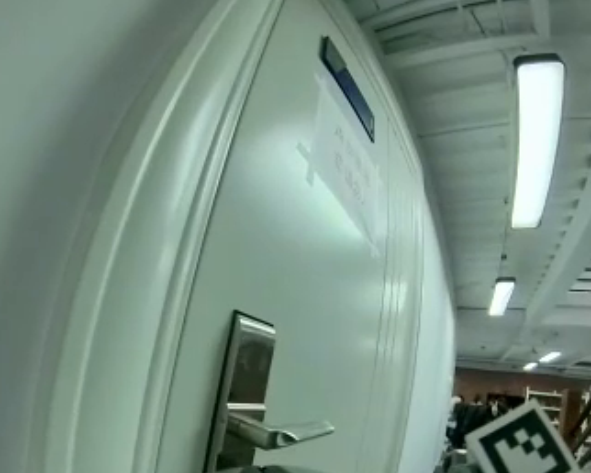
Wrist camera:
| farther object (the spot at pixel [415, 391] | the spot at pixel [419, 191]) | spot at pixel [419, 191] |
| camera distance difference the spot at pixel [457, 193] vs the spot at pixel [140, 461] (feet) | 6 |
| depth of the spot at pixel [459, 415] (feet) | 8 |
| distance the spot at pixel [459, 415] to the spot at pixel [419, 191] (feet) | 9 |
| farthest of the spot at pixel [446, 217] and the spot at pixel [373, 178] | spot at pixel [446, 217] |
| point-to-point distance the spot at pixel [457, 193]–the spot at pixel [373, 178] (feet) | 5 |
